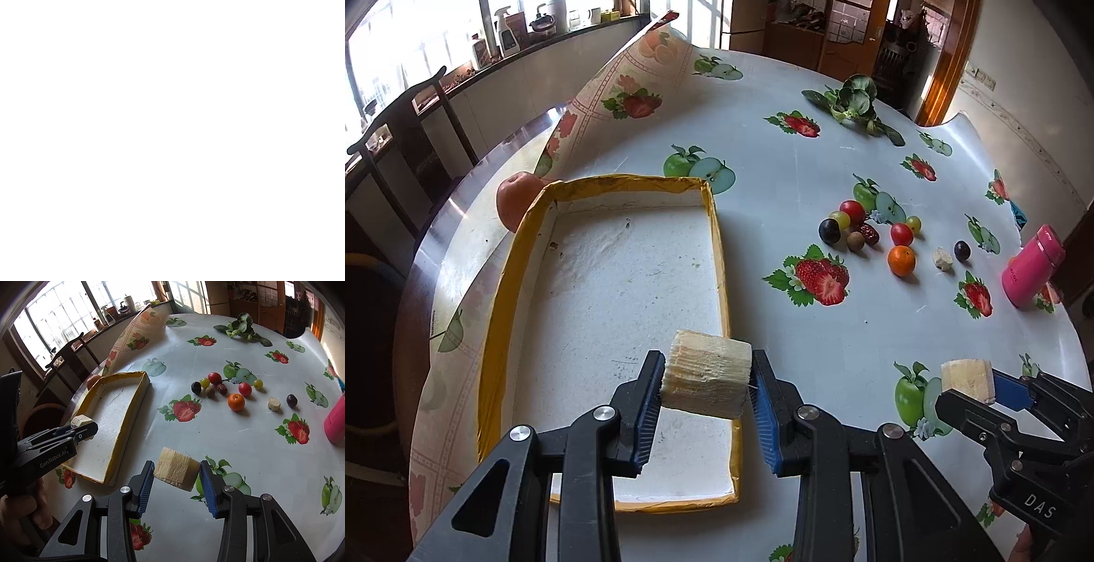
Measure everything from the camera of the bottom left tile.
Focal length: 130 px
From this photo, how wide is the yellower chunk at pixel (175, 471), in cm? Number only.
3.5
Could you tell me how far apart the yellower chunk at pixel (175, 471) and the small pale chunk at pixel (274, 404) really are, in cm? Number only.
24.4
the small pale chunk at pixel (274, 404) vs the yellower chunk at pixel (175, 471), which is further away
small pale chunk
